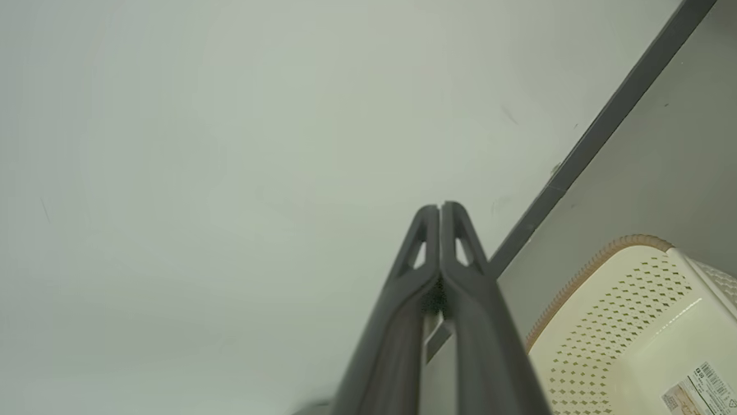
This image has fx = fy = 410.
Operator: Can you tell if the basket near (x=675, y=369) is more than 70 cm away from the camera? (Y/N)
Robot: N.
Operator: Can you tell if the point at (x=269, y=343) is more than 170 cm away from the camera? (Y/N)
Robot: N.
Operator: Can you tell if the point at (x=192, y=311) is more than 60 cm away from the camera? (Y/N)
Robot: Y.
